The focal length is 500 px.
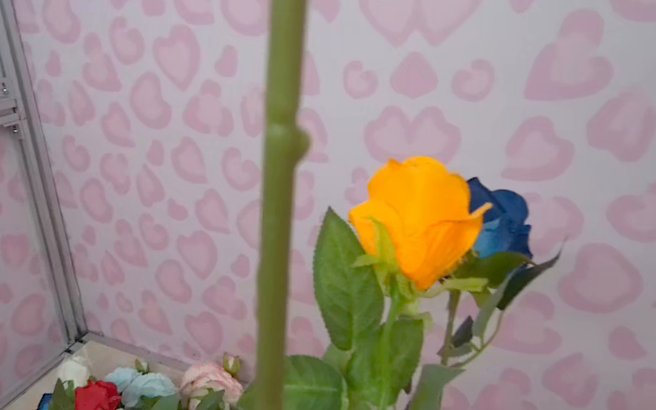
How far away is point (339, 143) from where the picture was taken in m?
0.589

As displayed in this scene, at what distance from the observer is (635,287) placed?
52.8 centimetres

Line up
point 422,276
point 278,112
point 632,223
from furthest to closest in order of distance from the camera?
point 632,223, point 422,276, point 278,112

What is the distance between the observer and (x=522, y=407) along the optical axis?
613 mm

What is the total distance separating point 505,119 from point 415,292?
1.065 feet

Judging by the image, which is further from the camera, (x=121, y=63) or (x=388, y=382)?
(x=121, y=63)

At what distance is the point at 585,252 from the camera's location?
53.4 cm

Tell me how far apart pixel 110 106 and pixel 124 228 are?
18.3 centimetres

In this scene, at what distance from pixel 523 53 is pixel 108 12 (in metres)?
0.509

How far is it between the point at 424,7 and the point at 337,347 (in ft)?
1.273

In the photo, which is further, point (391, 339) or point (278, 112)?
point (391, 339)

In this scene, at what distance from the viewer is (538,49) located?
49.4cm

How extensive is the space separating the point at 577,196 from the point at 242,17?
1.316ft

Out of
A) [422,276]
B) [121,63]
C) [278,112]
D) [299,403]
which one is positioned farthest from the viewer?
[121,63]

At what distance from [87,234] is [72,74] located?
9.90 inches

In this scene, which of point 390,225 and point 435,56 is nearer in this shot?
point 390,225

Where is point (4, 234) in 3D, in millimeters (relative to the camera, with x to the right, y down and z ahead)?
(-526, 45, 735)

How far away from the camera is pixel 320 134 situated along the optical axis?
595 mm

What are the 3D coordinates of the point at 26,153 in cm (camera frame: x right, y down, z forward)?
(-48.5, -7.8, 73.6)

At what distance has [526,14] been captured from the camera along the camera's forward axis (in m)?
0.488

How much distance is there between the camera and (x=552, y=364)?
1.912 feet

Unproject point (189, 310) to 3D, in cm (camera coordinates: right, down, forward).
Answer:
(-22.3, 15.7, 76.1)

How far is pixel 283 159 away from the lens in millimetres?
59
